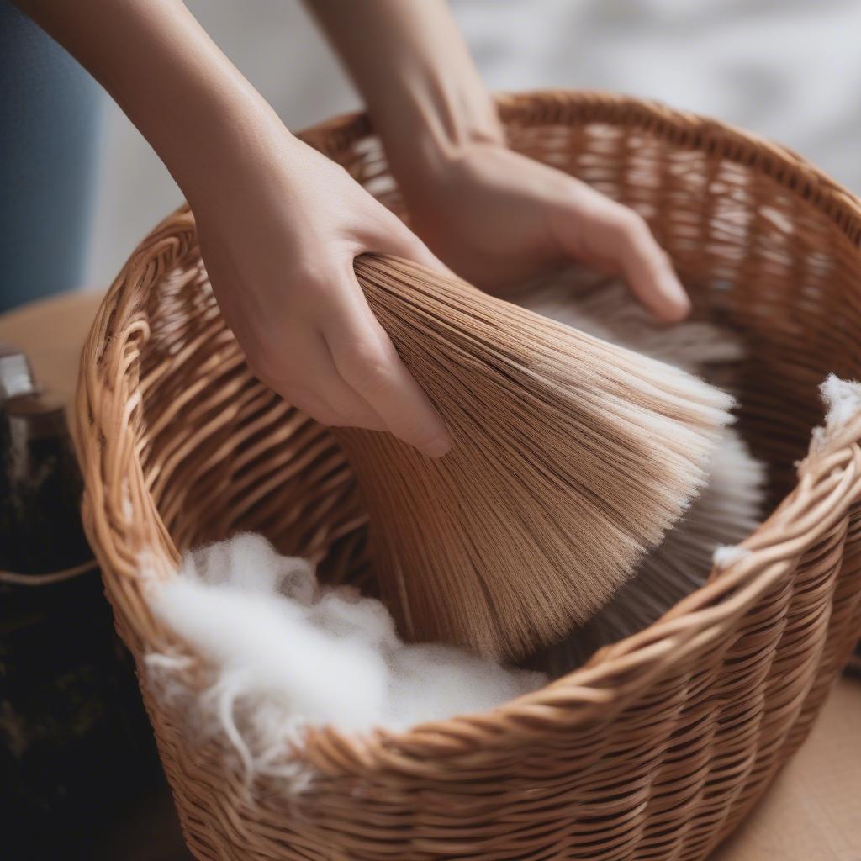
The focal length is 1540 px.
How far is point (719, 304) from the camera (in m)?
0.878
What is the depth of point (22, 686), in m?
0.738
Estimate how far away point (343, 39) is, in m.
0.834
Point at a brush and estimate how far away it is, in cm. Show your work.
Pixel: (521, 466)
Endpoints: (507, 303), (535, 648)
Span in pixels = √((535 - 507)² + (648 - 303)²) = 346 px
Actual span ≈ 14.5 cm
Depth = focal length · actual span / span in pixels = 1540 · 14.5 / 346 = 64.5 cm
